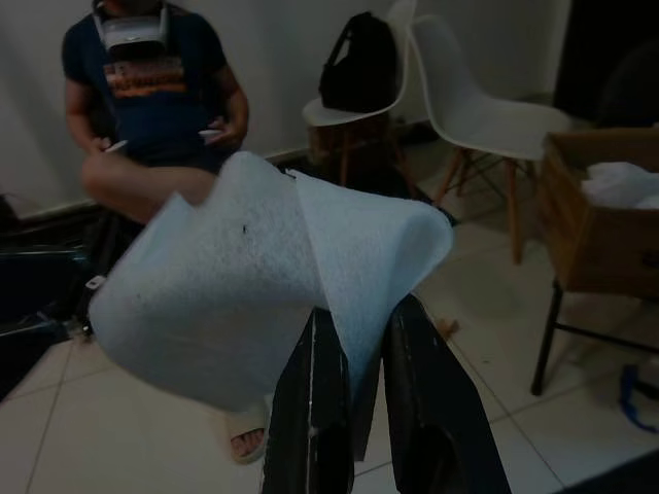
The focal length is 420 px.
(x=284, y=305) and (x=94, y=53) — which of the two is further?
(x=94, y=53)

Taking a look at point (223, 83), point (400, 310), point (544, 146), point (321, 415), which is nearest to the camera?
point (321, 415)

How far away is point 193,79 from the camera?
120.4 centimetres

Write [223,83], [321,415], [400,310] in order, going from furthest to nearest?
[223,83] → [400,310] → [321,415]

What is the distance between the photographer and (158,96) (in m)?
1.160

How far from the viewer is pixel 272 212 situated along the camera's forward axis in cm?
9.5

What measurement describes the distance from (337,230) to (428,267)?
0.081 feet

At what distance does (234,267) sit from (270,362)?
4.0 cm

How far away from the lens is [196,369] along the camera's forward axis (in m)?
0.121

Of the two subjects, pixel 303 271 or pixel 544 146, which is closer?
pixel 303 271

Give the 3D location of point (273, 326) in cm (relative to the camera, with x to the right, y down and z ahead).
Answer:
(-1.4, 2.1, 10.3)

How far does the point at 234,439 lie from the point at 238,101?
979 millimetres

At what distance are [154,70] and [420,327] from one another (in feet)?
4.178

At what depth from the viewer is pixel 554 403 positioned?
3.108ft

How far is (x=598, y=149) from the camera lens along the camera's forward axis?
85.6cm

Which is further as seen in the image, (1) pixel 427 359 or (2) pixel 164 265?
(2) pixel 164 265

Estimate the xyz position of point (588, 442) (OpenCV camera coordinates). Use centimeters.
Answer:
(54.4, 42.2, 87.6)

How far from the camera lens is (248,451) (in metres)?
0.941

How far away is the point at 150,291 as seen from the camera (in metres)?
0.100

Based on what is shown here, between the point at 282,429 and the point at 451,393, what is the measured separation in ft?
0.092

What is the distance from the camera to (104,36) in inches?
42.43

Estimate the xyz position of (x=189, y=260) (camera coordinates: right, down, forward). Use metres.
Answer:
(-0.032, 0.005, 0.096)
